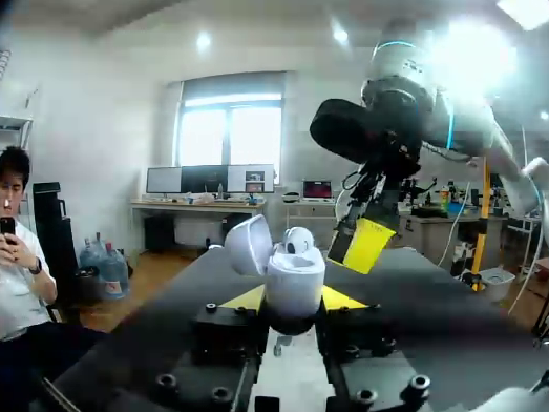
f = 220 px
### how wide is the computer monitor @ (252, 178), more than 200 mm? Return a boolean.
True

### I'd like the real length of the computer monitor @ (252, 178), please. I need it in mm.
551 mm

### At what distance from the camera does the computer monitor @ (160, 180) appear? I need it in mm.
2546 mm

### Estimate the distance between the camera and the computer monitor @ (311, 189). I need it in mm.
2708 mm

